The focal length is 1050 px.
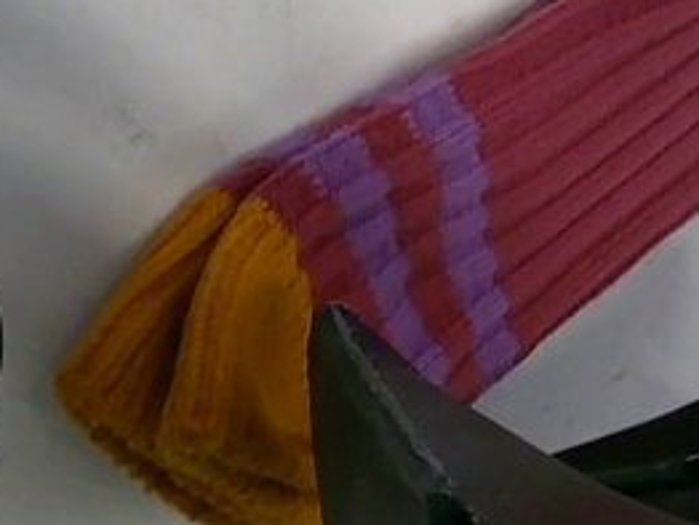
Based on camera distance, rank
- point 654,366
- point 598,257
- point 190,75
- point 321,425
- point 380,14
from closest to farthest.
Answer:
point 321,425 < point 190,75 < point 380,14 < point 598,257 < point 654,366

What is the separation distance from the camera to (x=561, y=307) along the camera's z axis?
0.23m

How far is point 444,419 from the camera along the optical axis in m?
0.10

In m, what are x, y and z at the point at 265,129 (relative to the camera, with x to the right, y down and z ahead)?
(-0.014, -0.022, 0.168)

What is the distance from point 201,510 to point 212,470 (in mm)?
12

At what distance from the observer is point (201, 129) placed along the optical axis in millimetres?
160

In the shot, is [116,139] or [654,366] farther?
[654,366]

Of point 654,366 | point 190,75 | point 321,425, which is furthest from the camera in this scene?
point 654,366

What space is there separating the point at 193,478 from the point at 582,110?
100 millimetres

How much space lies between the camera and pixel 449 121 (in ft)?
0.61

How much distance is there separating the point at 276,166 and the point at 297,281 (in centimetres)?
1.9

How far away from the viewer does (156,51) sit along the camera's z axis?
149 mm

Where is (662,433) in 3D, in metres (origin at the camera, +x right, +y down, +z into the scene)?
(0.056, 0.031, 0.203)

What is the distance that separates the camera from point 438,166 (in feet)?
0.62

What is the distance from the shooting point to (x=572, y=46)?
0.20 meters

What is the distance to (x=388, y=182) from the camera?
0.18 meters

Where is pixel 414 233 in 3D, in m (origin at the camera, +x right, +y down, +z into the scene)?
(0.011, -0.005, 0.191)

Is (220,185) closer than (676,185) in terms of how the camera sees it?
Yes

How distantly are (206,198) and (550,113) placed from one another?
72mm

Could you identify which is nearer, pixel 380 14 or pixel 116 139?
pixel 116 139

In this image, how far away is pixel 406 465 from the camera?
0.09m

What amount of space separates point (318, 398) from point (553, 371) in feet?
0.42

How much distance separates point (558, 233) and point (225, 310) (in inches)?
3.21
